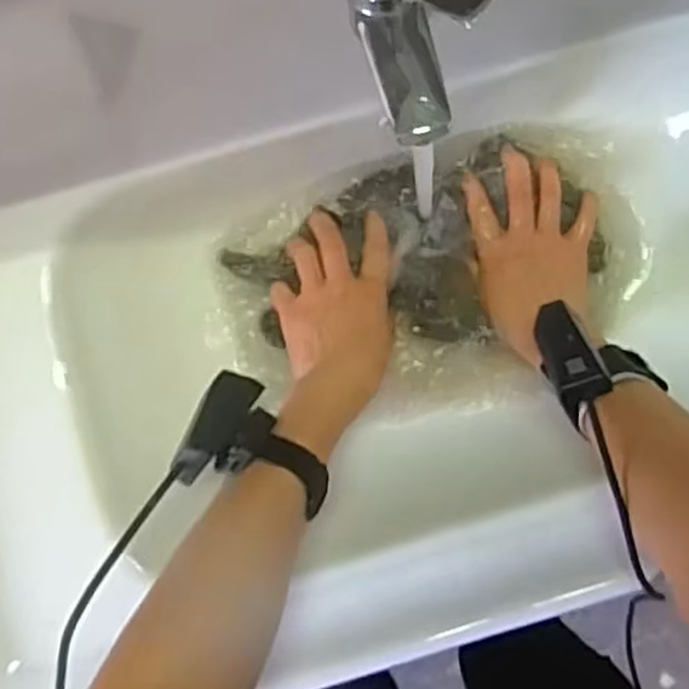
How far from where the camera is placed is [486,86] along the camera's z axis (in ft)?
1.999

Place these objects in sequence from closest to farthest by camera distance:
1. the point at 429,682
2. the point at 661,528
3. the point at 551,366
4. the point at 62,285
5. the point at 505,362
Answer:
the point at 661,528
the point at 551,366
the point at 62,285
the point at 505,362
the point at 429,682

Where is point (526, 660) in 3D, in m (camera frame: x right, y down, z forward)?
(0.163, 0.277, 0.717)

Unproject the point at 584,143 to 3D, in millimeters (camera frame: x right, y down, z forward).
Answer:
(199, -168, 629)

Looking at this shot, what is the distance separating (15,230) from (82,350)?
97mm

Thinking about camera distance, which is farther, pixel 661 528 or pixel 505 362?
pixel 505 362

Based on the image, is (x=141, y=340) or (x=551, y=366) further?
(x=141, y=340)

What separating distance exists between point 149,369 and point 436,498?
237 mm

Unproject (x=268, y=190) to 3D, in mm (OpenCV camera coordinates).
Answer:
(-61, -129, 655)

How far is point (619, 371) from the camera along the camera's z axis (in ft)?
1.658

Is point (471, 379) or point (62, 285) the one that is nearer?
point (62, 285)

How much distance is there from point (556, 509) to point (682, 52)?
0.359 meters

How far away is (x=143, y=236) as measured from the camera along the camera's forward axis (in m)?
0.612

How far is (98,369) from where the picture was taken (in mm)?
590

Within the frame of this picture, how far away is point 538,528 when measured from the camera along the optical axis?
55.8 centimetres

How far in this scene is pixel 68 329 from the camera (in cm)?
57.5

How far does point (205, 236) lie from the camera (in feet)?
2.104

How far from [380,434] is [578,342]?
0.206 metres

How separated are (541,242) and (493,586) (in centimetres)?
25.8

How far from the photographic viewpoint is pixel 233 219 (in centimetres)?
65.0

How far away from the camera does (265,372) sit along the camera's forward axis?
0.653m

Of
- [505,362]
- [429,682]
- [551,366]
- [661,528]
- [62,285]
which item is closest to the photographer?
[661,528]

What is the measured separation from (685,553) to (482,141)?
361mm
